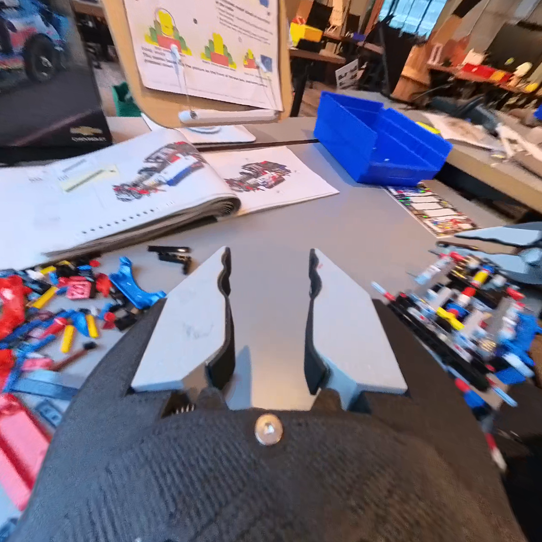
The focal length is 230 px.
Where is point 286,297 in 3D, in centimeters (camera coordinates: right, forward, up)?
(1.9, 27.5, -3.2)

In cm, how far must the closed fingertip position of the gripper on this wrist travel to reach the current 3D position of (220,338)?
8.7

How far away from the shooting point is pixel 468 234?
39.2 cm

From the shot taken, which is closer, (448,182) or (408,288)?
(408,288)

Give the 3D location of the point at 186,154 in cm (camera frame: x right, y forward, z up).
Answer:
(-12.7, 34.4, 17.6)

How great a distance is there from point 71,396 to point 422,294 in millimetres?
374

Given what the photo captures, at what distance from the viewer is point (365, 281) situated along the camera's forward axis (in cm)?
32.0

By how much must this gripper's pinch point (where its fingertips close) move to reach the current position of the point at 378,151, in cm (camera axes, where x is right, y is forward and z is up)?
(32.4, 52.9, 34.4)

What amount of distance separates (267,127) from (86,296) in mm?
615

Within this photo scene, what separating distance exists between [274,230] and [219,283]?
0.260 meters

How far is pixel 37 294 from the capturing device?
213mm

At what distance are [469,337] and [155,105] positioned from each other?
508 millimetres

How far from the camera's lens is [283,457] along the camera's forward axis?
46 mm

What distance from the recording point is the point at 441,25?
2.413 meters

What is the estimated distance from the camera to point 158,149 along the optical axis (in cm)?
34.5

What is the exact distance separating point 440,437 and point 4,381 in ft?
0.870

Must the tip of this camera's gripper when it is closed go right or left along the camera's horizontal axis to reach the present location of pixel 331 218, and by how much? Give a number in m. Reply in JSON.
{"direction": "right", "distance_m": 0.108}

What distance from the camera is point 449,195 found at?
583mm

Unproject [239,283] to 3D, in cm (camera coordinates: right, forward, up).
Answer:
(-3.8, 27.4, -1.5)

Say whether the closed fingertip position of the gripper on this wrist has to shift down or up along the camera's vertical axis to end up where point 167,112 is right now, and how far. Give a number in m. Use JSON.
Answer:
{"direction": "up", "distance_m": 0.242}

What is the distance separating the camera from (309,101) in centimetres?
325.3

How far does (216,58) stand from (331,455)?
545mm

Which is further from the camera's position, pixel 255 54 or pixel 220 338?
pixel 255 54

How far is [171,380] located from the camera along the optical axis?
63 millimetres

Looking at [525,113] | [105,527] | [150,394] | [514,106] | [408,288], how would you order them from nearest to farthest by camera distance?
1. [105,527]
2. [150,394]
3. [408,288]
4. [525,113]
5. [514,106]

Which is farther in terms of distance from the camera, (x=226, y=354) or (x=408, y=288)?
(x=408, y=288)

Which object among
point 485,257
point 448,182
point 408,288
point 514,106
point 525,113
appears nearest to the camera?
point 408,288
